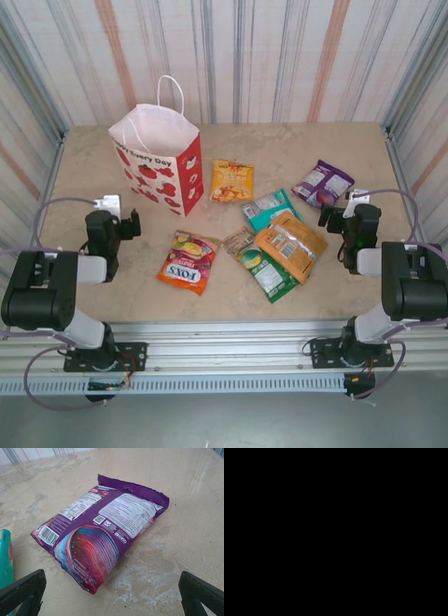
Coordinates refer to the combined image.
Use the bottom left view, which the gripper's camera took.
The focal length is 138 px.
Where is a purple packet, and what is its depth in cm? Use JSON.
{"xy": [101, 532], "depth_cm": 16.0}
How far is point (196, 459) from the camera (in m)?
0.290
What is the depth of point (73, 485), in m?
0.292
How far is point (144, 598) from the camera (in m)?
0.142
